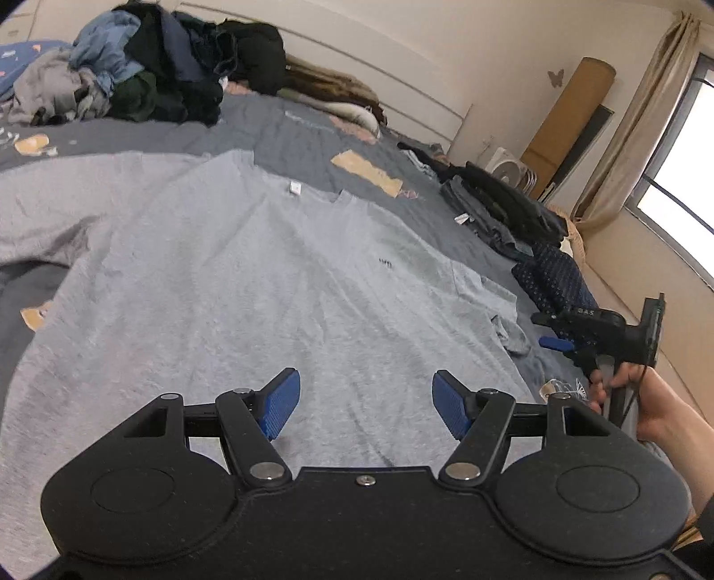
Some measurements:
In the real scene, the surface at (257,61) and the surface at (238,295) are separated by 1204 mm, point to point.
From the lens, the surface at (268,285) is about 296 mm away.
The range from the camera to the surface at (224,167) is 410 mm.
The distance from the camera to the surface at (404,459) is 219 mm.
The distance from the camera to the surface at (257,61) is 1002 mm.
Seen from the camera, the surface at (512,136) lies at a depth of 1865 mm.
